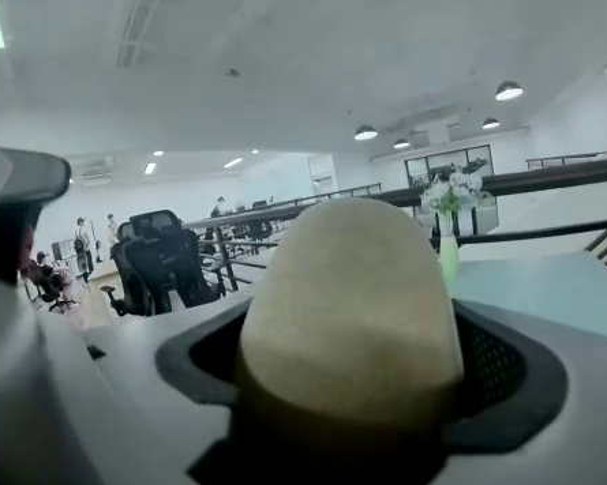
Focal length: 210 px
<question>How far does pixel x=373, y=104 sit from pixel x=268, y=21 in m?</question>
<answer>The distance is about 3.14 metres.</answer>
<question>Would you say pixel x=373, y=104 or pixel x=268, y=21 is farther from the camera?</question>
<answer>It would be pixel x=373, y=104.</answer>
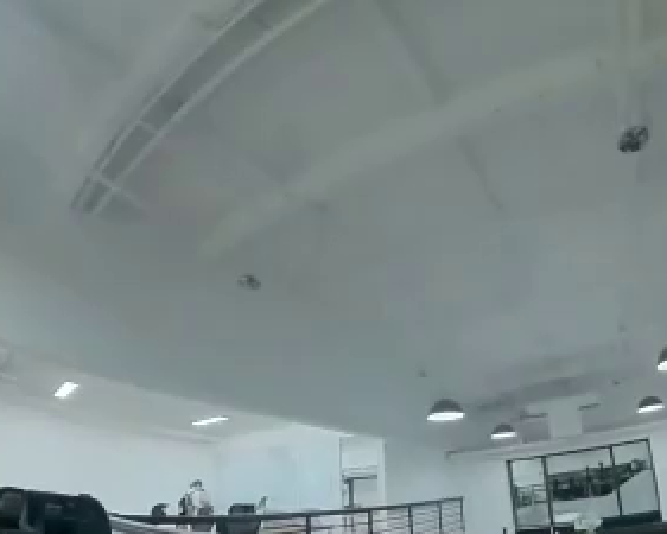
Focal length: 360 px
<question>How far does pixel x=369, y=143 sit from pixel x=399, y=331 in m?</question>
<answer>The distance is about 2.51 metres.</answer>
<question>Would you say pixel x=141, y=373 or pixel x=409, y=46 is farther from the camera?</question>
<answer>It would be pixel x=141, y=373.</answer>
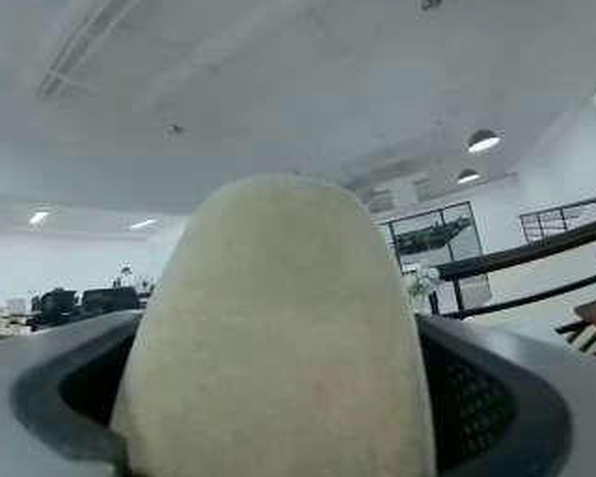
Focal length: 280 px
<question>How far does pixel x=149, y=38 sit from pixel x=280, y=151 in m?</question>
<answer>The distance is about 3.19 metres.</answer>
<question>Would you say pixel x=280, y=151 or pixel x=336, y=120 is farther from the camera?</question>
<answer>It would be pixel x=280, y=151.</answer>
